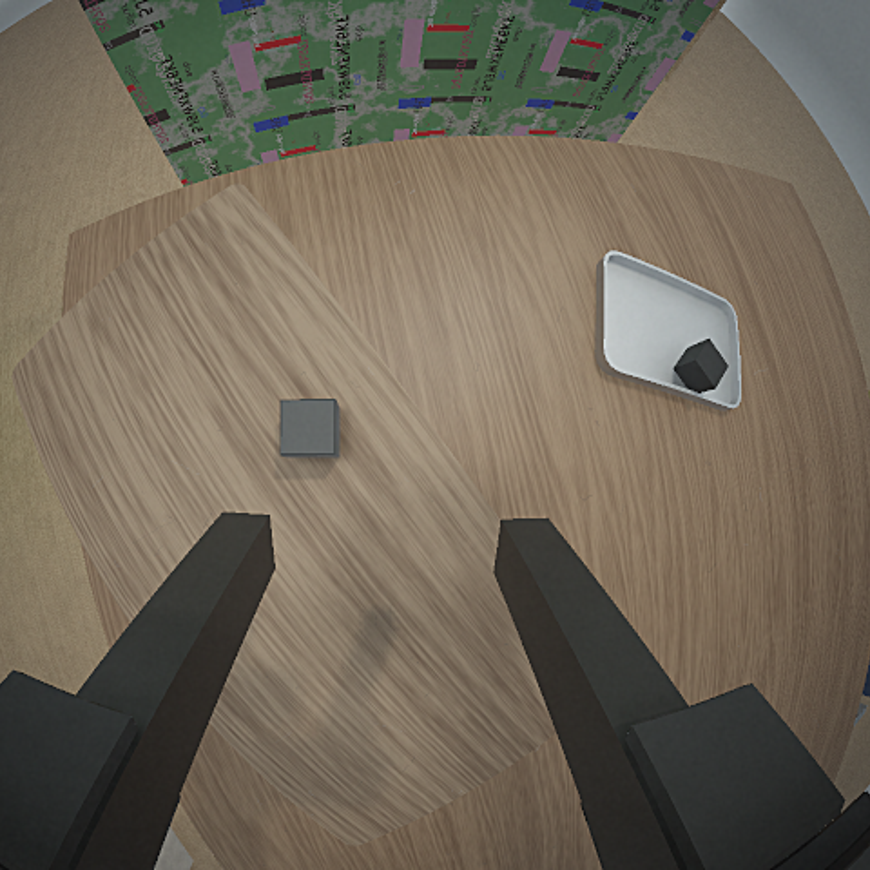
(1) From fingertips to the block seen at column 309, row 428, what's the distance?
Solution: Around 110 millimetres, I'd say.
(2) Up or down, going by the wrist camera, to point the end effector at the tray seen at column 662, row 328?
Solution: Up, as the camera sees it.
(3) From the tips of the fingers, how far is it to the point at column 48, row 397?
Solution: The fingertips are 276 millimetres from the point at column 48, row 397.
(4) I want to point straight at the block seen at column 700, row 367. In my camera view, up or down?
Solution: Should be up.
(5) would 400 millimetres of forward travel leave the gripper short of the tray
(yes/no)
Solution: no
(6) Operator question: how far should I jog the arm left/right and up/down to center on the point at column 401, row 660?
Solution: Adjust 8 millimetres right and 129 millimetres down.
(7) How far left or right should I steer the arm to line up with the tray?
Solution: Just about 200 millimetres right.
